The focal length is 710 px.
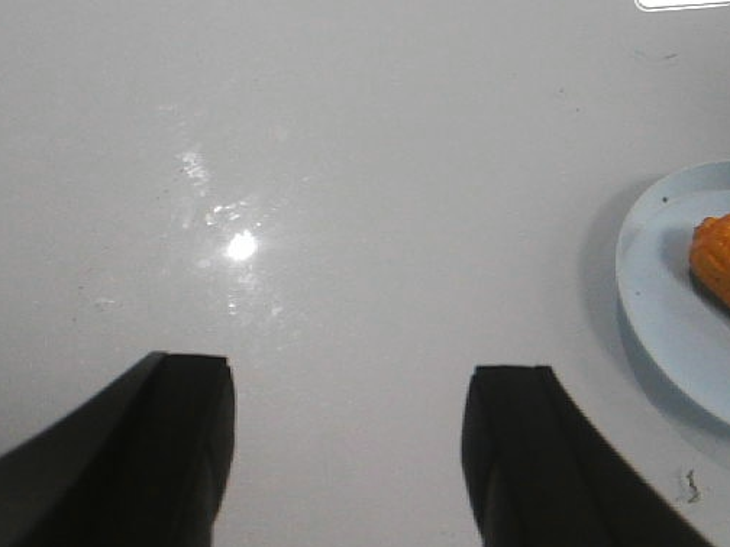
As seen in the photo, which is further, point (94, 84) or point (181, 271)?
point (94, 84)

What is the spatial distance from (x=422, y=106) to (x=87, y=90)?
0.24m

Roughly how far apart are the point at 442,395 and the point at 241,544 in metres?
0.13

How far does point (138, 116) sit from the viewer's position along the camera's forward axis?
19.15 inches

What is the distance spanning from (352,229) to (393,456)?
0.470 ft

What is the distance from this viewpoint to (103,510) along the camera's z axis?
8.4cm

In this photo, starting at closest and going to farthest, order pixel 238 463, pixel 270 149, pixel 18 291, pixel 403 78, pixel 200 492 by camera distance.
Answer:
1. pixel 200 492
2. pixel 238 463
3. pixel 18 291
4. pixel 270 149
5. pixel 403 78

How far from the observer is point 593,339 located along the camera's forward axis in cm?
42.1

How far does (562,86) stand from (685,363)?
214mm

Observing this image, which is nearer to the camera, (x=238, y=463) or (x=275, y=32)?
(x=238, y=463)

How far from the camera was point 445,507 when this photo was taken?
37.5 centimetres

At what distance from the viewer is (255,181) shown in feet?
1.52

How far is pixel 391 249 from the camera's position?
1.456ft

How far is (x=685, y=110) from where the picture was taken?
0.50m

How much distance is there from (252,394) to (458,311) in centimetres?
12.9

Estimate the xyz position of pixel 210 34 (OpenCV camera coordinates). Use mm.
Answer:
(-115, -179, 524)

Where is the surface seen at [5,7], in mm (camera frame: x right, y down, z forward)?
(-272, -201, 530)

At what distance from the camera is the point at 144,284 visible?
0.43m

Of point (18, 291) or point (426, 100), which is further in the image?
point (426, 100)

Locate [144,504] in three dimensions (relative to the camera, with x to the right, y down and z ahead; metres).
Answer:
(-0.026, 0.027, 0.085)

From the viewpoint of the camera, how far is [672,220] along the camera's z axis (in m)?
0.46

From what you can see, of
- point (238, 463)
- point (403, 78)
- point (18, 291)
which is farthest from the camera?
point (403, 78)

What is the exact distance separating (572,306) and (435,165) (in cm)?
12.8
